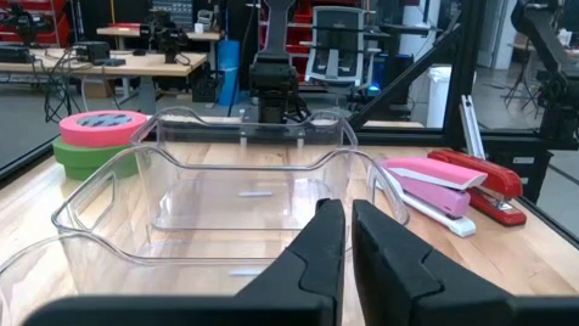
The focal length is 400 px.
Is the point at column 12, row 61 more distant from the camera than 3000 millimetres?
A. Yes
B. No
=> B
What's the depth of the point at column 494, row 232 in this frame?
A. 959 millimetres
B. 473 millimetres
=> B
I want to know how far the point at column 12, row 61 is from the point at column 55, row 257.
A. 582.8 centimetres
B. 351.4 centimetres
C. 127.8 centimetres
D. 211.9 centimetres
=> D
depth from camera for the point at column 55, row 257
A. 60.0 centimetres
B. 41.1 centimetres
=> B
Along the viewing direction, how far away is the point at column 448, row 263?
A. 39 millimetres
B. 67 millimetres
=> B
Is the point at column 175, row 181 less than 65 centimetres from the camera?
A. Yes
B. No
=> A
